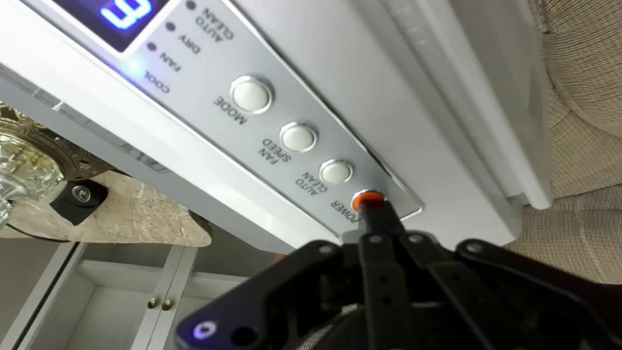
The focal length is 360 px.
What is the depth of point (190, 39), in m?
0.112
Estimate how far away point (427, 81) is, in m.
0.137
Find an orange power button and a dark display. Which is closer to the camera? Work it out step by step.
Orange power button: at (372, 196), depth ≈ 16.6 cm
Dark display: at (115, 18), depth ≈ 10.7 cm
Compare the depths: 10.7 < 16.6
Closer to the camera: dark display
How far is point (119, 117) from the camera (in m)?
0.132
